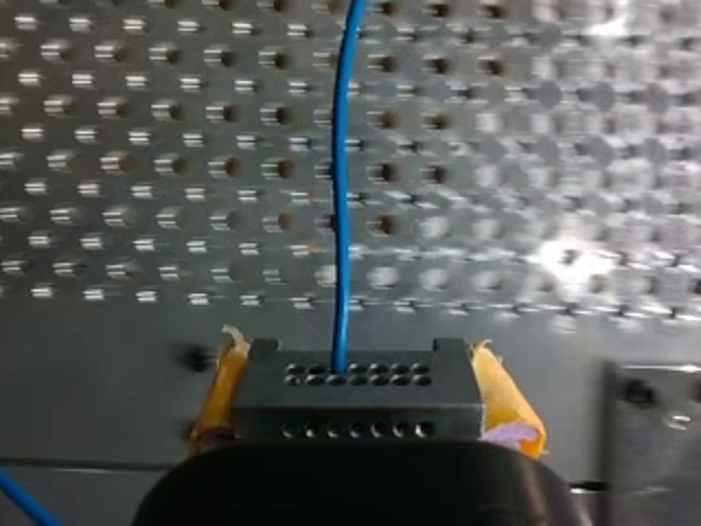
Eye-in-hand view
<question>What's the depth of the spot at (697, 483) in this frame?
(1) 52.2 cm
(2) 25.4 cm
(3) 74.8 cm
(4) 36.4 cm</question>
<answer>(2) 25.4 cm</answer>
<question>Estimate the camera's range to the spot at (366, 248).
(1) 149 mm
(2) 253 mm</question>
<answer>(2) 253 mm</answer>
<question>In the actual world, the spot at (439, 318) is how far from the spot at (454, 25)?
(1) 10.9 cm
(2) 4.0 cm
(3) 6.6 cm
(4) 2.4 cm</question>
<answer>(1) 10.9 cm</answer>
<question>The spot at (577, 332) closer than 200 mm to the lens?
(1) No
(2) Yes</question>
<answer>(1) No</answer>
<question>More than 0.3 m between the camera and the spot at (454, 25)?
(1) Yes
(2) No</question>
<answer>(2) No</answer>
